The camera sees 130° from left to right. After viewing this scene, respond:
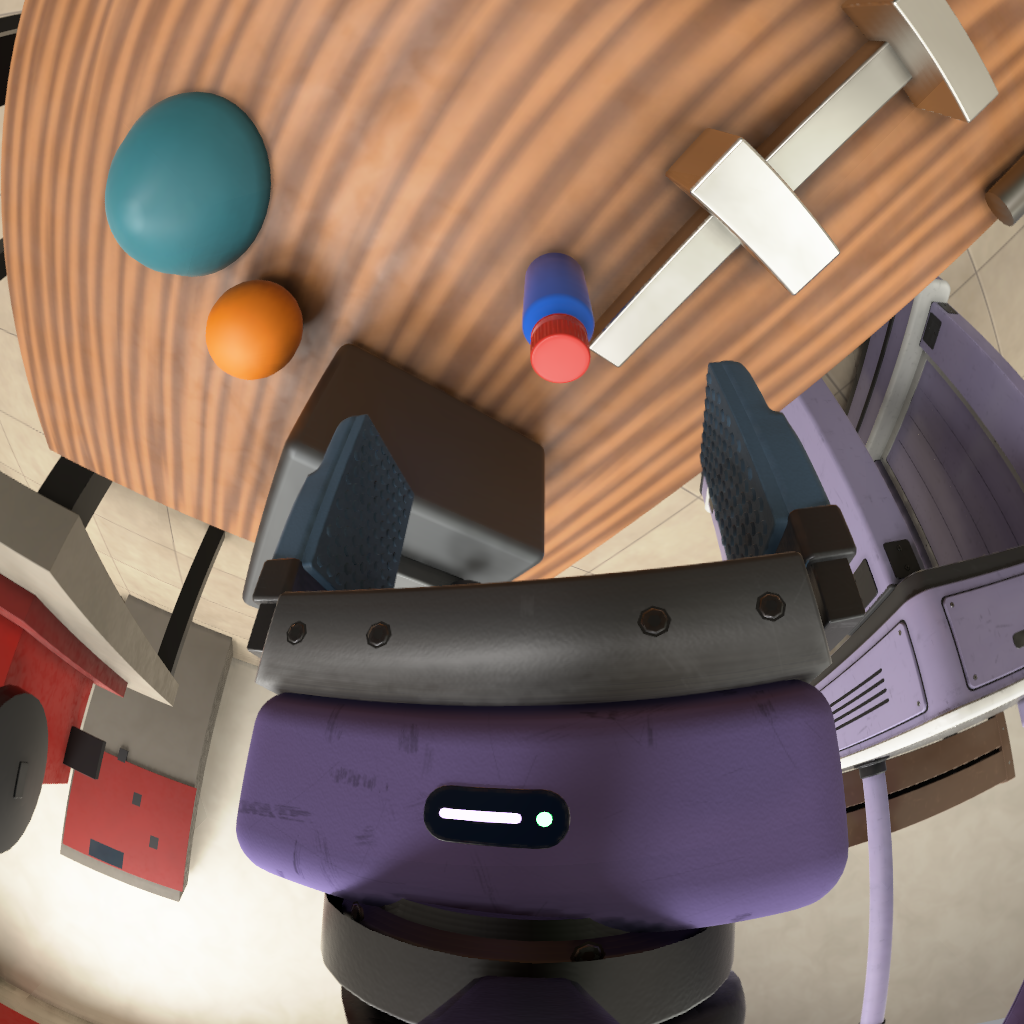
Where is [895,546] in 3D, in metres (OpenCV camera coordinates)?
(0.395, 0.036, 0.346)

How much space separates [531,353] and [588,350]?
0.02m

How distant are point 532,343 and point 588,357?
0.02m

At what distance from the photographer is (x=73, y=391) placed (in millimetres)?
273

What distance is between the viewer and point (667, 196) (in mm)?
178

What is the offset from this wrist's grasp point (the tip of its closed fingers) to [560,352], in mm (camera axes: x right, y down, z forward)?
(10, -39, 37)

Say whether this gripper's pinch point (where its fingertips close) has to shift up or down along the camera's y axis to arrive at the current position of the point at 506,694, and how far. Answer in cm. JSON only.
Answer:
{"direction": "down", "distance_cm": 4.8}

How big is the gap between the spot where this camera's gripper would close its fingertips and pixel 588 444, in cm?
19.9

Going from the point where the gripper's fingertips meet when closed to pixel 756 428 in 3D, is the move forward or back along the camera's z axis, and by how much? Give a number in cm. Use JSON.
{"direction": "back", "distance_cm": 4.3}

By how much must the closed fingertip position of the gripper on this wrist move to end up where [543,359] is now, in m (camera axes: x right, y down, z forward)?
(0.004, -0.037, 0.040)

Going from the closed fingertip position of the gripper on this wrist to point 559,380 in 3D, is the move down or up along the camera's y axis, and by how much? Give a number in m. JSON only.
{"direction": "up", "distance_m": 0.031}

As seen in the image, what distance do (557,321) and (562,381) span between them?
0.97 inches

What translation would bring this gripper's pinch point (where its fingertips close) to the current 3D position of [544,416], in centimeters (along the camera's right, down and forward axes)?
(1.4, -4.3, 17.3)

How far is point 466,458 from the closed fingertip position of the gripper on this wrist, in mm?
139

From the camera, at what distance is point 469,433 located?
0.28m

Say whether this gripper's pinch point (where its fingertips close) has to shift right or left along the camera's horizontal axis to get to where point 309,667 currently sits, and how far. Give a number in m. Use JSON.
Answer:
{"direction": "left", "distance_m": 0.043}

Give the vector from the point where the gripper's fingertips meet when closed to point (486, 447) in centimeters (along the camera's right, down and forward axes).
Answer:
(-2.4, -1.8, 15.0)

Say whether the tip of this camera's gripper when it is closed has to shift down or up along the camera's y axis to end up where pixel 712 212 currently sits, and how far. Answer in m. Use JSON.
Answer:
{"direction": "up", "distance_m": 0.103}

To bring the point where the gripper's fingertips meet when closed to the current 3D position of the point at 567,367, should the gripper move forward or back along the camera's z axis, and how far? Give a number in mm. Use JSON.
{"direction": "forward", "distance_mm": 42}

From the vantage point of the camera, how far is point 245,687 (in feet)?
11.27
